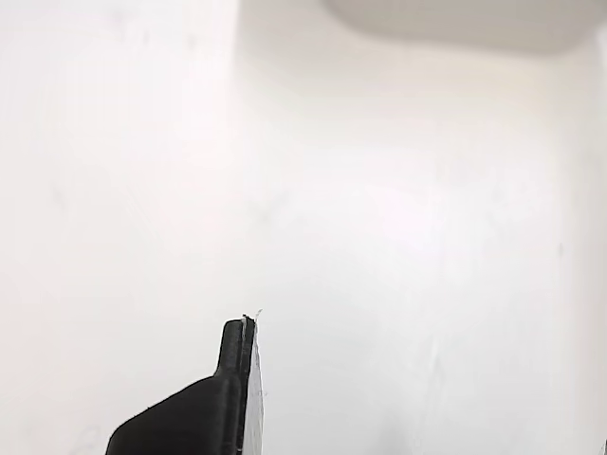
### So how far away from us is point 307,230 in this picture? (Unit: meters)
Roughly 0.285m.

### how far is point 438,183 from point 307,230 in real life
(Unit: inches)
Roughly 2.5in.

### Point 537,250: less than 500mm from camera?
Yes.

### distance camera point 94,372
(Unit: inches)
Roughly 10.4in.

